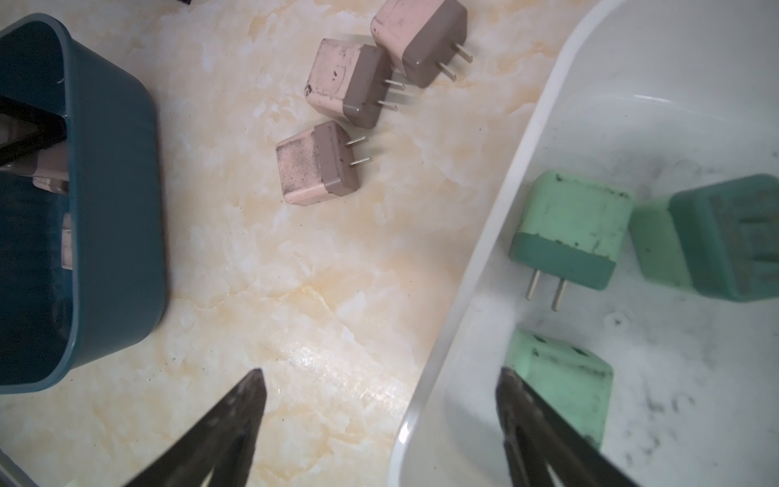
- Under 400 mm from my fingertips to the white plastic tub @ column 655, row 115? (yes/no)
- Yes.
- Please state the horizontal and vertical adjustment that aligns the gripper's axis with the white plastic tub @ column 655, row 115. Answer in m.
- The in-plane displacement from the gripper axis to the white plastic tub @ column 655, row 115 amounts to 0.145 m to the right and 0.078 m up.
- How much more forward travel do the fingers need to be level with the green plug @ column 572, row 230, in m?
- About 0.055 m.
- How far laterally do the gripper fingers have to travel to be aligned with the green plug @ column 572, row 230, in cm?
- Roughly 8.8 cm to the right for the green plug @ column 572, row 230.
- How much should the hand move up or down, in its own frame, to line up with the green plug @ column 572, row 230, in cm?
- The gripper's vertical error to the green plug @ column 572, row 230, expressed in its own frame, is 3.4 cm up.
